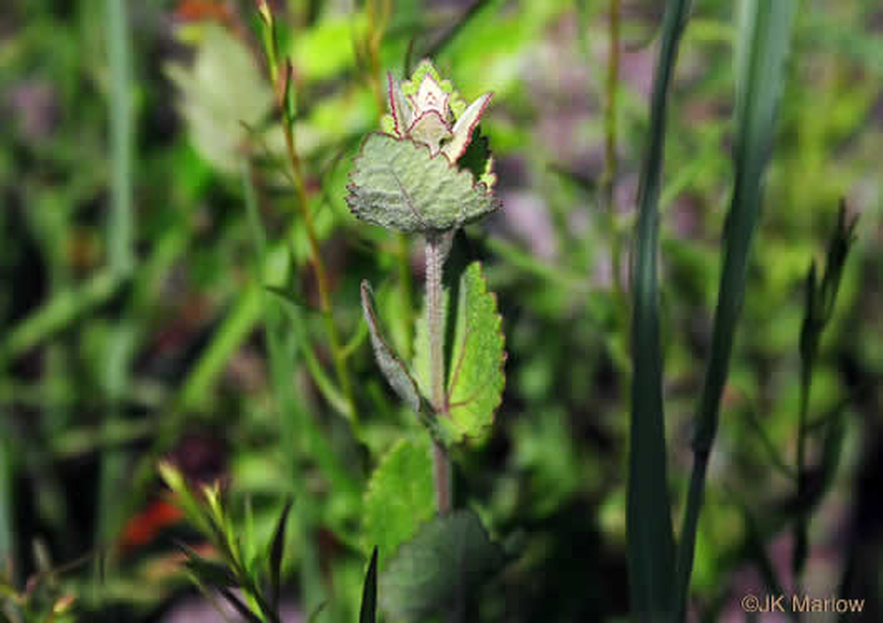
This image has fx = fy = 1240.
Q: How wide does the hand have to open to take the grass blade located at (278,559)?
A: about 0.1 inches
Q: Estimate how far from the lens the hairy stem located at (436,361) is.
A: about 10.5 inches
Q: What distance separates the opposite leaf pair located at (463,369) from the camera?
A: about 10.8 inches
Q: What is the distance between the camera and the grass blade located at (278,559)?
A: about 10.9 inches
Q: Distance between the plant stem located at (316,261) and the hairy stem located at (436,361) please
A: about 1.8 inches
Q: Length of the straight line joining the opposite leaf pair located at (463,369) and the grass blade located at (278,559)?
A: about 2.3 inches
